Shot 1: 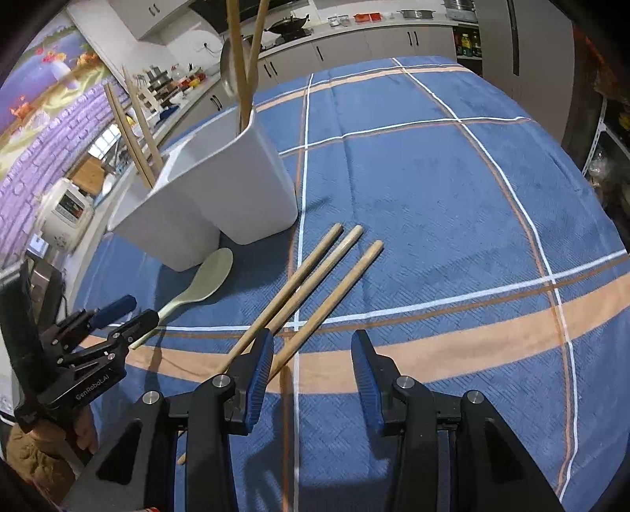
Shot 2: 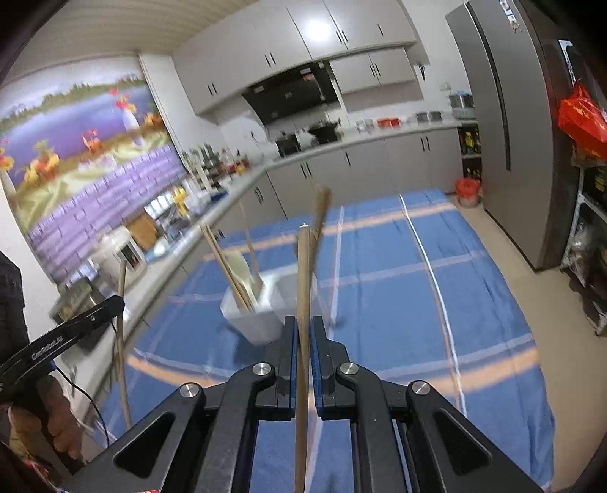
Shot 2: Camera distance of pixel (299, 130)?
As far as I can tell, pixel (299, 130) is 2360 mm from the camera.

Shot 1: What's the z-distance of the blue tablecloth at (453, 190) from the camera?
As far as I can tell, the blue tablecloth at (453, 190) is 155 mm from the camera.

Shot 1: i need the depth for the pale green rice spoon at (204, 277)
The pale green rice spoon at (204, 277) is at a depth of 192 mm.

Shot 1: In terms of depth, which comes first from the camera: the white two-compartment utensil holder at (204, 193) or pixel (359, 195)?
Of the white two-compartment utensil holder at (204, 193) and pixel (359, 195), the lower depth value goes to the white two-compartment utensil holder at (204, 193).

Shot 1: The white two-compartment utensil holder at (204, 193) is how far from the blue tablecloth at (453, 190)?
As the crow flies, the blue tablecloth at (453, 190) to the white two-compartment utensil holder at (204, 193) is 180 mm.

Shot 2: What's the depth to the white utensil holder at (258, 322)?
The white utensil holder at (258, 322) lies at roughly 350 mm from the camera.

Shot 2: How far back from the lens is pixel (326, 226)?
The camera sees pixel (326, 226) at a depth of 647 mm.

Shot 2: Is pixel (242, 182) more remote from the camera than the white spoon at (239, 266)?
yes

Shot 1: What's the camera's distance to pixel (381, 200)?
The distance between the lens and pixel (381, 200) is 174 mm.

